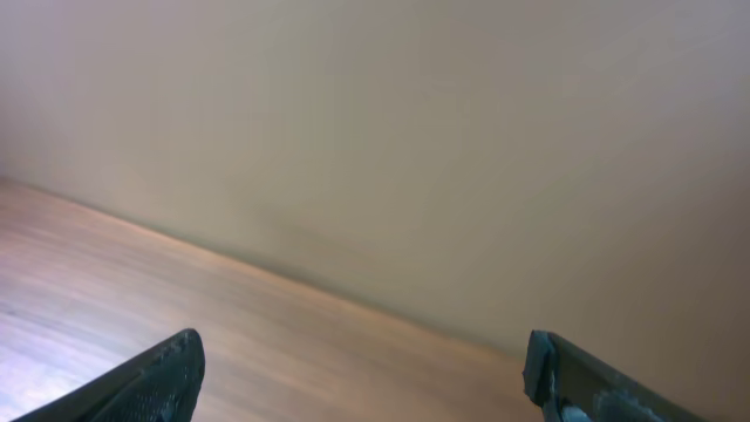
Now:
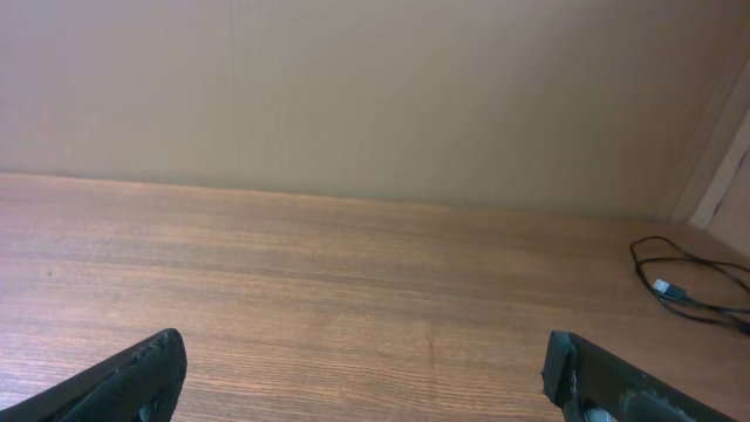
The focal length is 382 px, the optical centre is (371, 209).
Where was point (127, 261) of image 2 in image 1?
hidden
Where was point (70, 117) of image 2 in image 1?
[163, 186]
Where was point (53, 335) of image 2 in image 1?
out of view
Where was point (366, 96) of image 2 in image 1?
[425, 233]
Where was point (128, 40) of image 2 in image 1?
[213, 138]
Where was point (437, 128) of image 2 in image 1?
[495, 278]
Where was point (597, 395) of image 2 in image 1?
on the gripper
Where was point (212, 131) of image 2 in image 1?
[276, 226]
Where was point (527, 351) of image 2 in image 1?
out of view
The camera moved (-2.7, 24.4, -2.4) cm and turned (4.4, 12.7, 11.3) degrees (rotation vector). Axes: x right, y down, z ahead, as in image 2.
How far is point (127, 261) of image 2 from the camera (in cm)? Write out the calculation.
In image 1: hidden, so can't triangulate
Depth ~ 43.3 cm
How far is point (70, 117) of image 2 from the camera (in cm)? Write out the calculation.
In image 1: (163, 186)
Lens distortion: small
Without the rotation = (163, 186) rotated by (-4.4, -12.7, -11.3) degrees = (38, 271)
Parallax in y = 271 - 117 = 154 px
Pixels from centre = 271 - 209 = 62 px
Depth = (focal length * move down - pixels from centre * move ahead) / parallax = (382 * 24.4 - 62 * (-2.4)) / 154 = (9320.8 - (-148.8)) / 154 = 9469.6 / 154 = 61.5 cm
